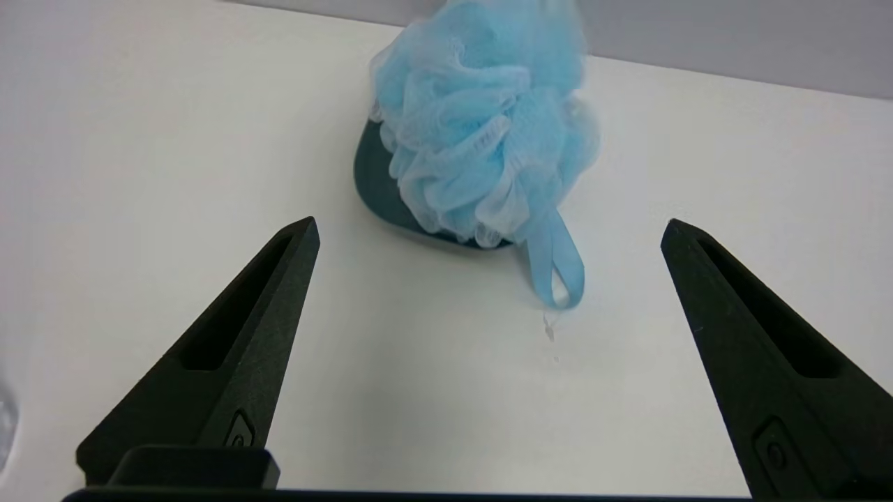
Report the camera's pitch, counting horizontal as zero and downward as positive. 75°.
